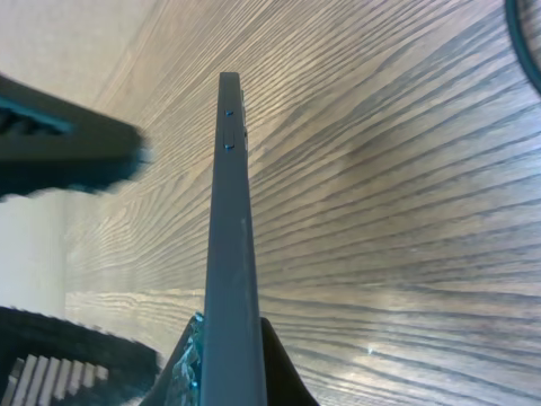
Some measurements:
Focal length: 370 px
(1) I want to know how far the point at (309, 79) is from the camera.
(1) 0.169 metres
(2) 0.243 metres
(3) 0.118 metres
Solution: 2
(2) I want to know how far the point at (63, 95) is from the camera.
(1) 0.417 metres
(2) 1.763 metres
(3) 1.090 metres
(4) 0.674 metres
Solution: 4
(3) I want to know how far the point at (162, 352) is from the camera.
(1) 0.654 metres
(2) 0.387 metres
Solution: 2
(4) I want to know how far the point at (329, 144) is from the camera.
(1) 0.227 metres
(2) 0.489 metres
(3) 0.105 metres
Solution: 1
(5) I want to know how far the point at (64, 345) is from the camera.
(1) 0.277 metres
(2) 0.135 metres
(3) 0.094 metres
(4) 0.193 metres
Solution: 2
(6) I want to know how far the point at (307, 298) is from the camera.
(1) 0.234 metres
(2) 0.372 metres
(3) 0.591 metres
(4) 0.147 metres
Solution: 1
